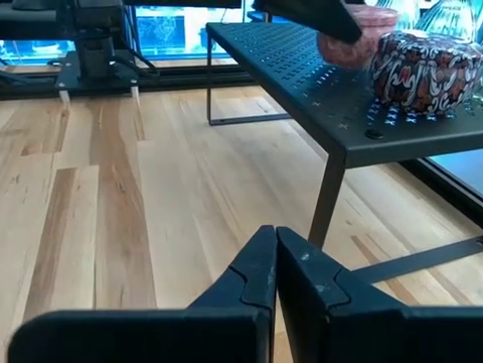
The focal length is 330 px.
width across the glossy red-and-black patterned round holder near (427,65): 6.0 centimetres
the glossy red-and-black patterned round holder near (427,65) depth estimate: 18.1 centimetres
